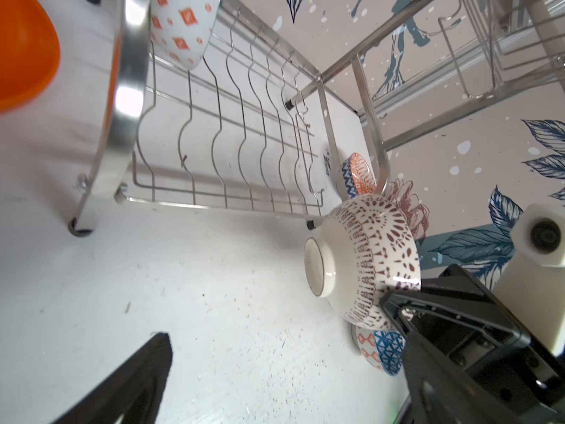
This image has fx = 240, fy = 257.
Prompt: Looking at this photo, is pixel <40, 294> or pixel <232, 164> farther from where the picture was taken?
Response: I think pixel <232, 164>.

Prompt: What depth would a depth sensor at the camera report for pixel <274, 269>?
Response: It's 33.1 cm away.

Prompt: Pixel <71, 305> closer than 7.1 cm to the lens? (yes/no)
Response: no

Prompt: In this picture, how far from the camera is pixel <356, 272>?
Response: Close to 17.6 cm.

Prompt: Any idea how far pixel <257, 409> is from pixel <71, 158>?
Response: Estimated: 28.9 cm.

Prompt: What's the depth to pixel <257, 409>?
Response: Somewhere near 26.1 cm.

